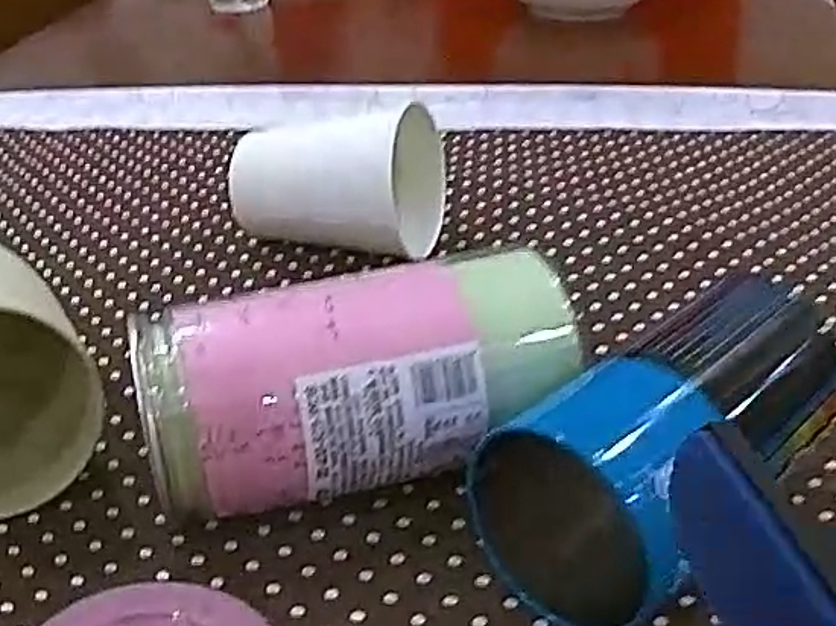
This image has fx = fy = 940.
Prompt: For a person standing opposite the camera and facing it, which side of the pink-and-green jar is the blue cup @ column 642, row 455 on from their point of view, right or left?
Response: Left

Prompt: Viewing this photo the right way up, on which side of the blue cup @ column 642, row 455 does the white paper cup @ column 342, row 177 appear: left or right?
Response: Left

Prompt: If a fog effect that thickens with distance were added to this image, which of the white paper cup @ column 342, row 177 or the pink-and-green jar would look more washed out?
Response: The white paper cup

